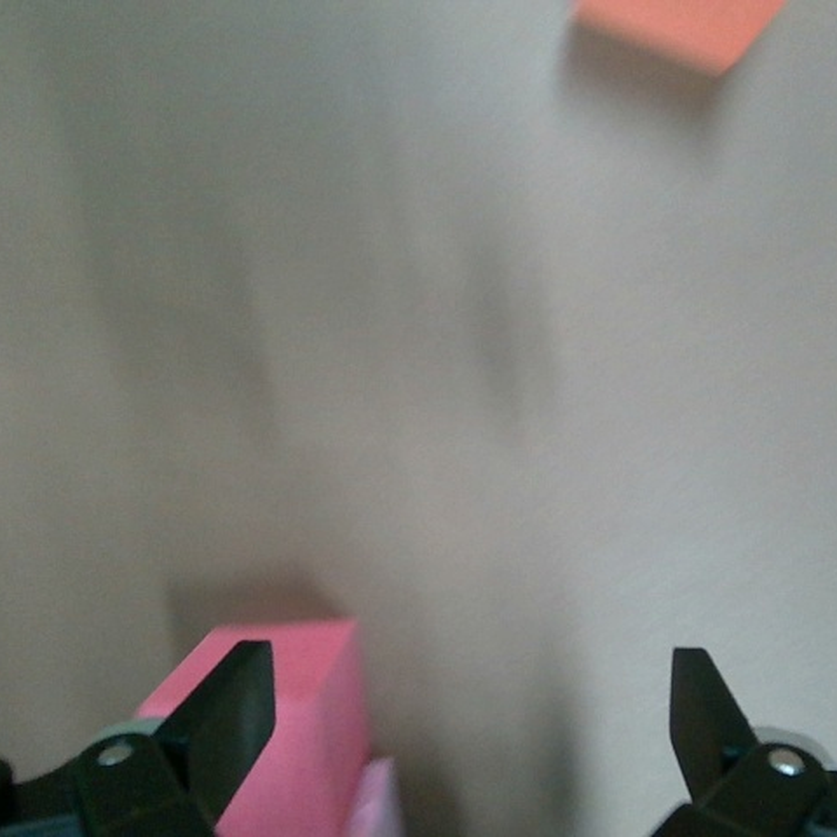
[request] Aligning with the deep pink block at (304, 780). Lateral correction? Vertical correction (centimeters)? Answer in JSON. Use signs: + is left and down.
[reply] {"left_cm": 5.6, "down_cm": 5.2}
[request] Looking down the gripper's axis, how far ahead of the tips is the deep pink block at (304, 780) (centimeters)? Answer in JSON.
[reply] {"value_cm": 4.0}
